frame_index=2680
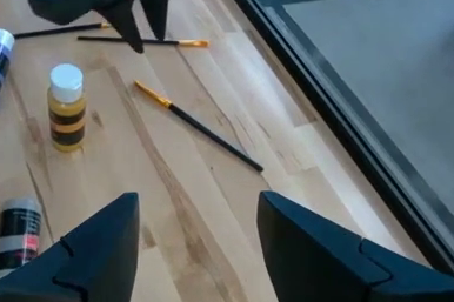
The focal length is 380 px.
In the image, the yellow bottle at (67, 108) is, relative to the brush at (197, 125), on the left.
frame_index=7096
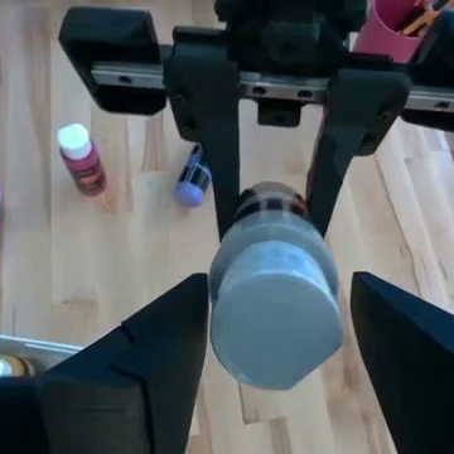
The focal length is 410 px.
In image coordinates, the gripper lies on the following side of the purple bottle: right.
